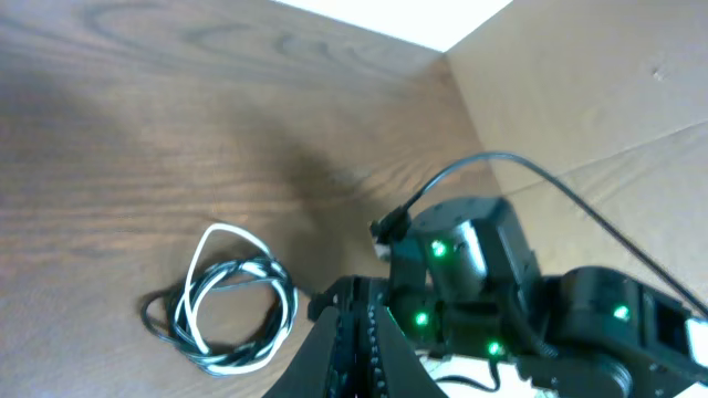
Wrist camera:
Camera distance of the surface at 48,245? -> about 28.6 centimetres
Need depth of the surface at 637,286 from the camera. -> about 22.4 centimetres
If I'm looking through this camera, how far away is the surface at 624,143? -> about 71.7 centimetres
